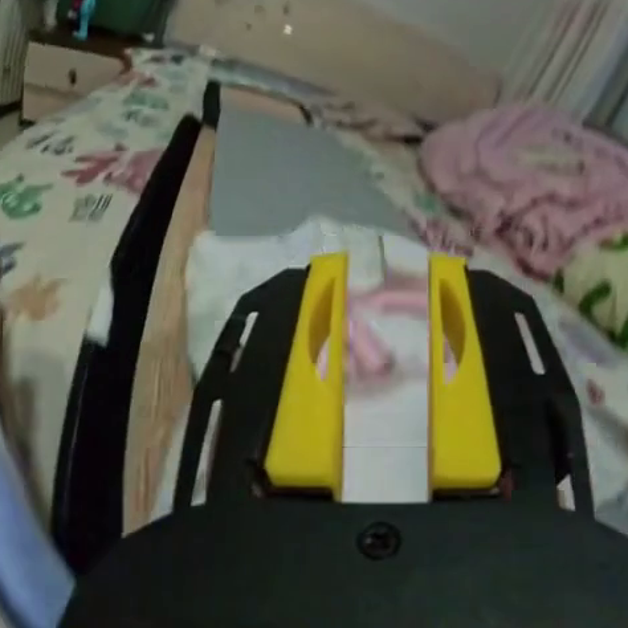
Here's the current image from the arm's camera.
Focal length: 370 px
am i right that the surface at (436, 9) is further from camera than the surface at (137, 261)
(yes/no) Yes.
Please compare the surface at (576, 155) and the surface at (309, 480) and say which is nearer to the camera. The surface at (309, 480).
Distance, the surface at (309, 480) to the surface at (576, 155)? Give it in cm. About 141.6cm.
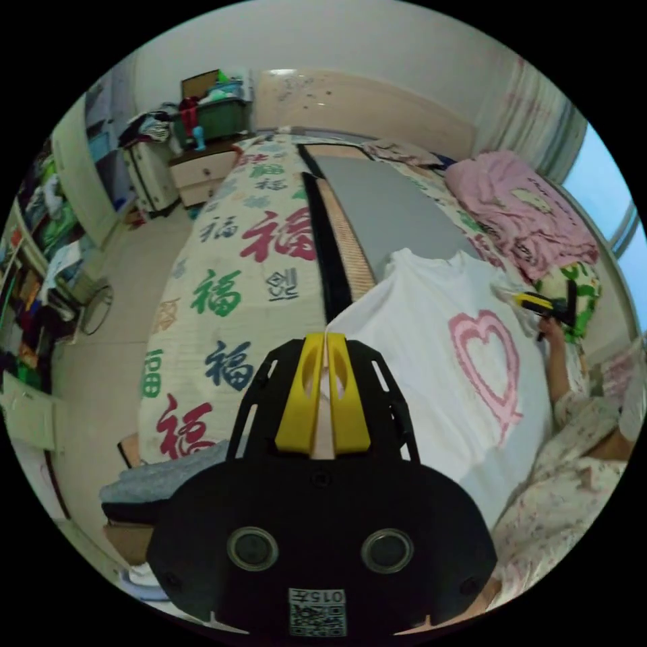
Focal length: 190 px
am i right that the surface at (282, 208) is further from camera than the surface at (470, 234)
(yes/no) No.
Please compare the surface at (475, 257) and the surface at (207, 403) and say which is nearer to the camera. The surface at (207, 403).
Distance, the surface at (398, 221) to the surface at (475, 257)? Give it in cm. About 29.9cm.
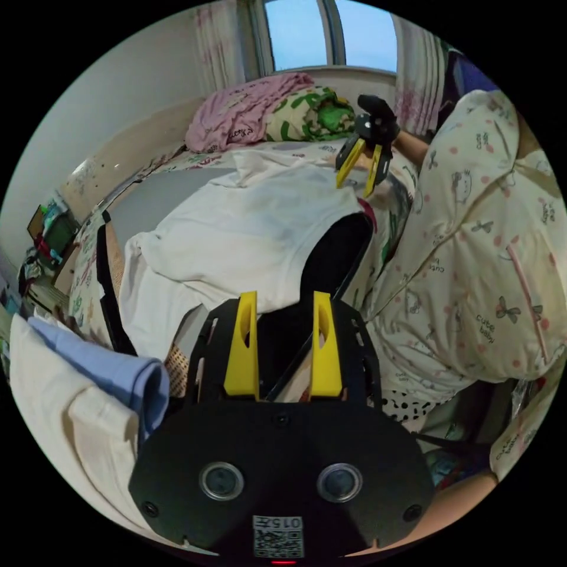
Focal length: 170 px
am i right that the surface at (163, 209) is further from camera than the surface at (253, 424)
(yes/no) Yes.
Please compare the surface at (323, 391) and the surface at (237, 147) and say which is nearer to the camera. The surface at (323, 391).
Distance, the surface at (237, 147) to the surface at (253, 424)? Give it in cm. About 115.5cm.
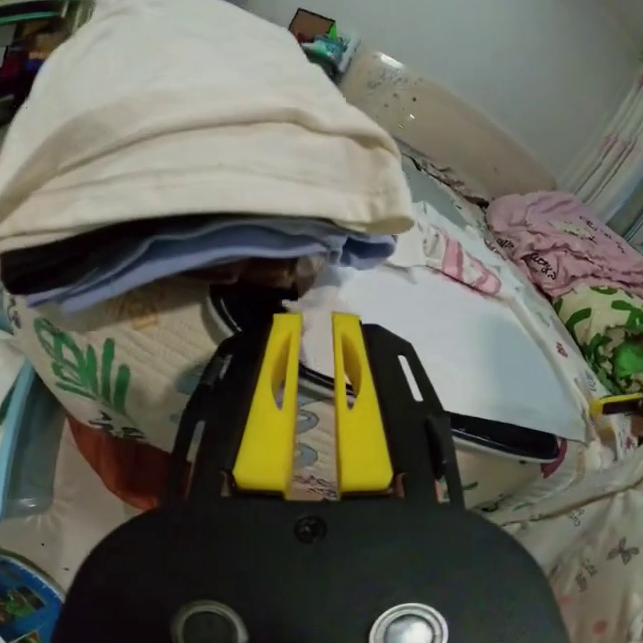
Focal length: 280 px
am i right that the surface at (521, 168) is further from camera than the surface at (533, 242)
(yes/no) Yes.
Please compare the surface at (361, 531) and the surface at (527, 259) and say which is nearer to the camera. The surface at (361, 531).
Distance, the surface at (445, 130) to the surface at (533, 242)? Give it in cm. About 141.8cm.
